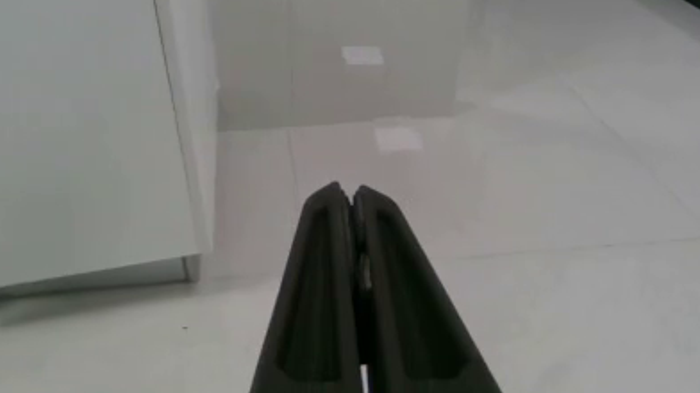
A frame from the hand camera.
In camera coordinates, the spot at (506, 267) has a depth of 104cm.
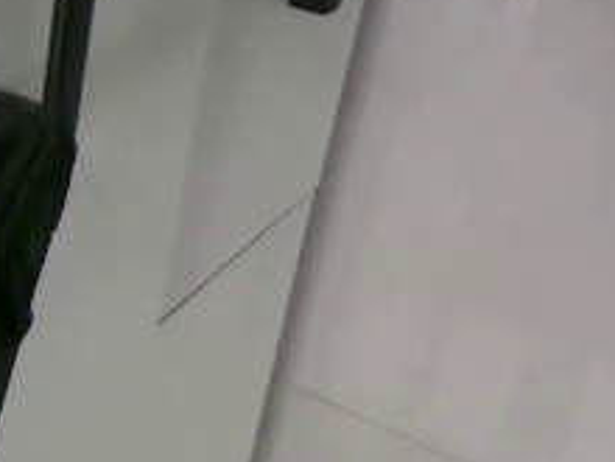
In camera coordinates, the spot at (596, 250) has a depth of 60cm.
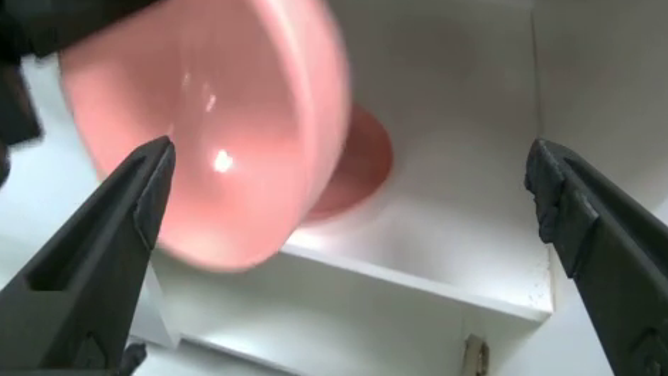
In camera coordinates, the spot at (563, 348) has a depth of 33cm.
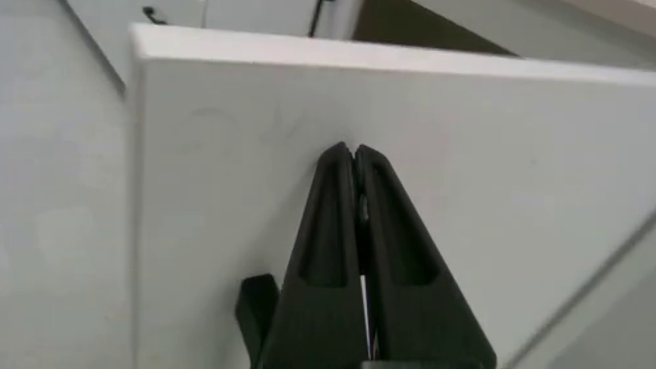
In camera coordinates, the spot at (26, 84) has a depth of 135cm.
